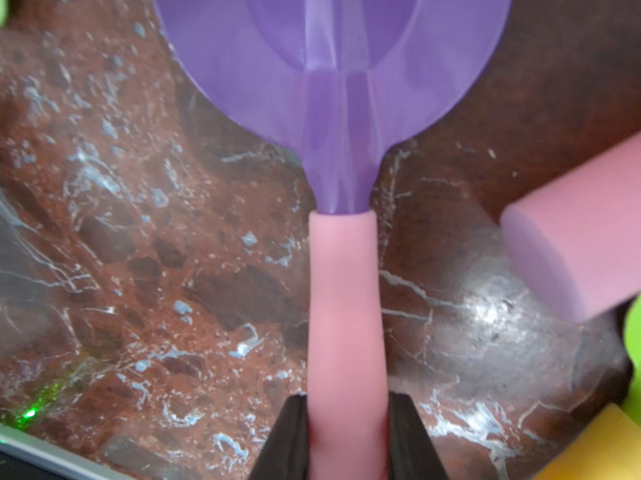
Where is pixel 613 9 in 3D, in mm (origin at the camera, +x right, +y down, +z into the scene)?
(62, -46, 60)

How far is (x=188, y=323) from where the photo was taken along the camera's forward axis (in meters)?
0.12

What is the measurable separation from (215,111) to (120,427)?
0.14 meters

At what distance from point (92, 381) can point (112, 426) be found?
2.4 centimetres

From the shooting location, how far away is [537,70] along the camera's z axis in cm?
6.7

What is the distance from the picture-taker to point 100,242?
11.2 cm

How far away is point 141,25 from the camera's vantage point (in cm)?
8.4

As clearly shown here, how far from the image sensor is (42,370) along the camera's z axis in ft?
0.47

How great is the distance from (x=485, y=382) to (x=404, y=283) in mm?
43

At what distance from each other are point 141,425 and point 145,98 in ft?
0.42

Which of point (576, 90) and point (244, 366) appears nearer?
point (576, 90)

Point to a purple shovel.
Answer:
(328, 53)

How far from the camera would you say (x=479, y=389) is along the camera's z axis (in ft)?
0.33

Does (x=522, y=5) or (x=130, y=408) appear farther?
(x=130, y=408)

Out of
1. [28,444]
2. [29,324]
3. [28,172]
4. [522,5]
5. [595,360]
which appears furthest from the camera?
[28,444]

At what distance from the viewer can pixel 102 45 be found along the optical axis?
88 millimetres

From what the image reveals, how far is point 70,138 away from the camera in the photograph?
0.10 m

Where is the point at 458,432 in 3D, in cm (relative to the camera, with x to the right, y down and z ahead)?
(4.9, 6.4, 10.8)
